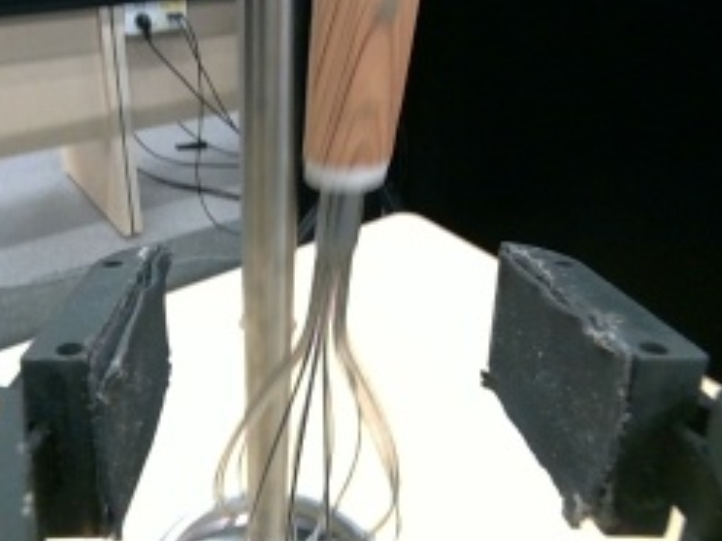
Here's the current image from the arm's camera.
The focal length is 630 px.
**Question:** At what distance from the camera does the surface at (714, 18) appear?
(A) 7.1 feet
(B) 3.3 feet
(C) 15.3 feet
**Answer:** B

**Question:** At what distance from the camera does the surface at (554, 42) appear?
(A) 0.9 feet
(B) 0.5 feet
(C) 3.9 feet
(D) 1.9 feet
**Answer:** C

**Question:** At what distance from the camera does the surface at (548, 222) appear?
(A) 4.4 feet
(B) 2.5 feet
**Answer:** A

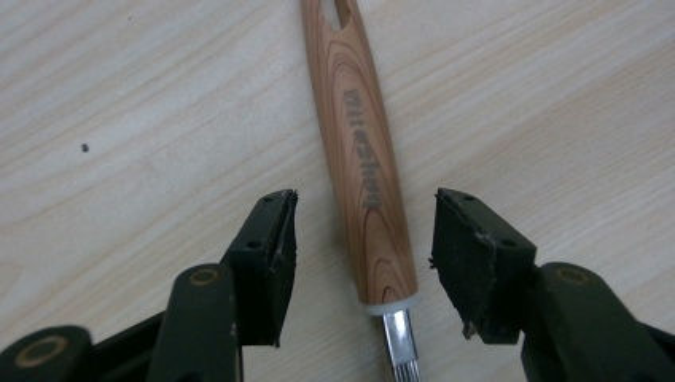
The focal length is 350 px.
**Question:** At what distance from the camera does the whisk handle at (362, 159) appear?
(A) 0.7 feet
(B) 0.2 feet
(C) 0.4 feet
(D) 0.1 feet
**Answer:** C

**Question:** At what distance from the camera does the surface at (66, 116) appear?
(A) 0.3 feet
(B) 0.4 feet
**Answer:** B

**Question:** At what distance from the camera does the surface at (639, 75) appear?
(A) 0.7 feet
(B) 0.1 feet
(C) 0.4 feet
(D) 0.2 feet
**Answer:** C

